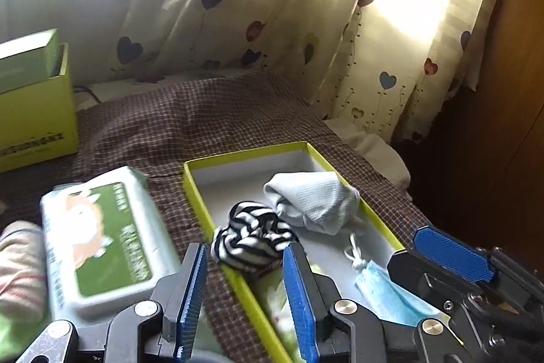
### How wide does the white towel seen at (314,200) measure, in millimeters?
52 mm

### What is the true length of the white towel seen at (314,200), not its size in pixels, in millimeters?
93 mm

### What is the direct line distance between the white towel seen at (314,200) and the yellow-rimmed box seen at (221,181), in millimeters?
99 mm

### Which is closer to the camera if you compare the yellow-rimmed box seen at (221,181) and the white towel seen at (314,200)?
The white towel

